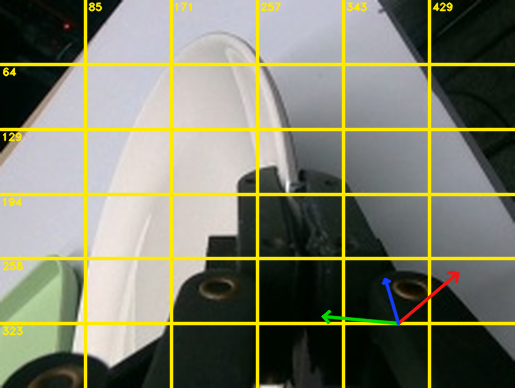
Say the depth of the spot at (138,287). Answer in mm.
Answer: 227 mm
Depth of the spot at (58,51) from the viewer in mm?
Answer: 1861 mm
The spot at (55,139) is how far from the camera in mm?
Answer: 442 mm
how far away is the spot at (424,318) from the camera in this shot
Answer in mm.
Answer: 66 mm
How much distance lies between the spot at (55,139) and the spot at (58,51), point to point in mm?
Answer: 1609 mm
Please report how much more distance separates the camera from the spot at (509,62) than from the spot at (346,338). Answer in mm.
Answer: 841 mm
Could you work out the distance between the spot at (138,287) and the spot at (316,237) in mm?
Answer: 161 mm
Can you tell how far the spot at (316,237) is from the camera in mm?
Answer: 84 mm
